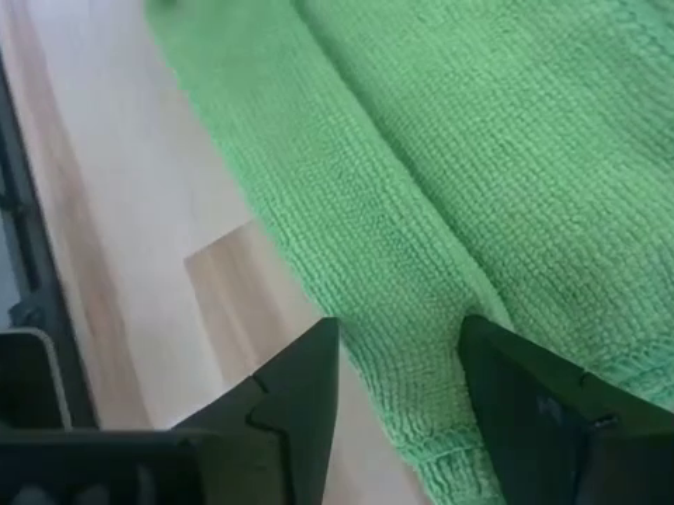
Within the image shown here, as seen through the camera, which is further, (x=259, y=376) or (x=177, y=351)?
(x=177, y=351)

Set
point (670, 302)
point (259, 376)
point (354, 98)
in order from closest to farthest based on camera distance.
point (259, 376), point (670, 302), point (354, 98)

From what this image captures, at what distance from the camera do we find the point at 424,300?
0.112 meters

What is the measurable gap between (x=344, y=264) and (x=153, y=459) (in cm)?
8.8

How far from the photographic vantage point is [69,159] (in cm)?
18.1

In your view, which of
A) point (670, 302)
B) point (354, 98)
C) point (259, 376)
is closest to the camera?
point (259, 376)

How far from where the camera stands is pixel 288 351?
8.4cm

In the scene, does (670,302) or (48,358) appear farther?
(48,358)

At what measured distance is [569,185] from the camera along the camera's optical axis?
0.106 metres

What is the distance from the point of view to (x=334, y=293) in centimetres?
12.0

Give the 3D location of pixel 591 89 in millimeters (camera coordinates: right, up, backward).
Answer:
(63, 40, -109)

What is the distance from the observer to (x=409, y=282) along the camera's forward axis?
0.373 ft

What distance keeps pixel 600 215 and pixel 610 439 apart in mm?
64

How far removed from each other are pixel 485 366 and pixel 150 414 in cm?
11.5

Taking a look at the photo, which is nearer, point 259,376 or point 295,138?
point 259,376

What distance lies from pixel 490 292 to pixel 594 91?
0.182 ft

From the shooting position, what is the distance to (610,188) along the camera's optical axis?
4.05 inches

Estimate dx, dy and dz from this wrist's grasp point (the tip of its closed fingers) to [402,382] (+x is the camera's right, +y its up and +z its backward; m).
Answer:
(0.000, -0.013, -0.003)

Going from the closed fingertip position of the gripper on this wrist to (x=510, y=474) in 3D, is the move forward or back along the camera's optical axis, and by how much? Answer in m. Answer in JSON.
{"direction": "back", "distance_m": 0.029}

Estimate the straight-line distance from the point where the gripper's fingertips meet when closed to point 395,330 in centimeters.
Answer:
0.5

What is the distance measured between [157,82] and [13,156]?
3.05 inches

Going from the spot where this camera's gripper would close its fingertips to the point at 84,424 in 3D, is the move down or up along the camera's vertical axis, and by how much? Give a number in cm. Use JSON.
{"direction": "down", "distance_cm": 3.9}

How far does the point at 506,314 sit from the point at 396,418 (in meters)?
0.037

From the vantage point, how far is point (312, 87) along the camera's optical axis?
0.439 ft

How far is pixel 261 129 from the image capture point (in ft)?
0.451

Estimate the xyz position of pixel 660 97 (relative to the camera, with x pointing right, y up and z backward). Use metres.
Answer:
(0.075, 0.036, -0.101)

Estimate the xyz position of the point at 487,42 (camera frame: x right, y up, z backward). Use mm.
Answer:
(40, 56, -119)
